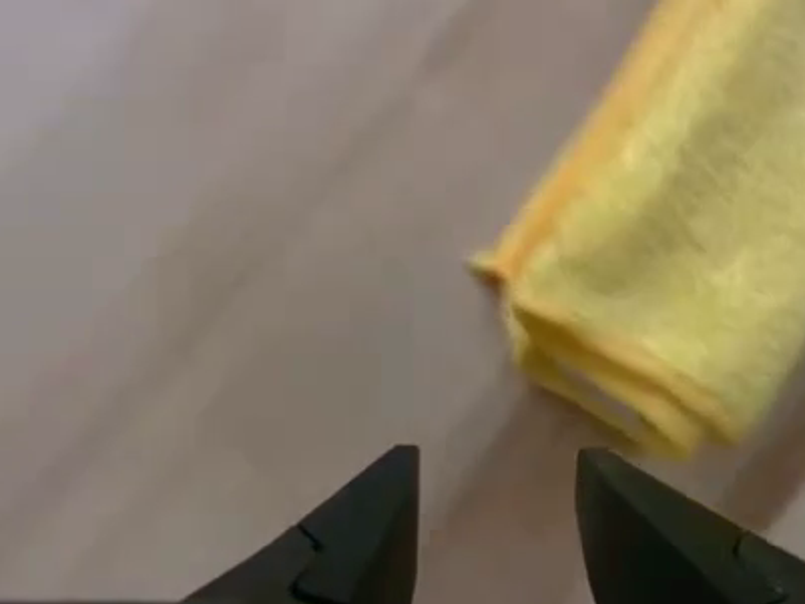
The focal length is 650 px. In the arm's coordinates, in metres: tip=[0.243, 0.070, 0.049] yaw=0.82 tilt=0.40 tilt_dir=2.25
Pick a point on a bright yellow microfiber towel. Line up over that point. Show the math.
Bright yellow microfiber towel: at (693, 233)
Going straight down, the gripper lands at: (476, 451)
Offset right in the picture ≈ 0.044 m
Offset up in the picture ≈ 0.049 m
Picture right, in the arm's axes = (cos(yaw), sin(yaw)) = (cos(0.82), sin(0.82)) = (0.682, 0.731)
Picture up, in the arm's axes = (-sin(yaw), cos(yaw)) = (-0.731, 0.682)
Move = offset right · picture right + offset up · picture up = 0.044 · (0.682, 0.731) + 0.049 · (-0.731, 0.682) = (-0.006, 0.066) m
New position = tip + move = (0.243, 0.070) + (-0.006, 0.066) = (0.237, 0.136) m
Length of the move = √((-0.006)² + 0.066²) = 0.066 m
Lined up to begin with (within 0.02 m)? 0.066 ≥ 0.02, so no
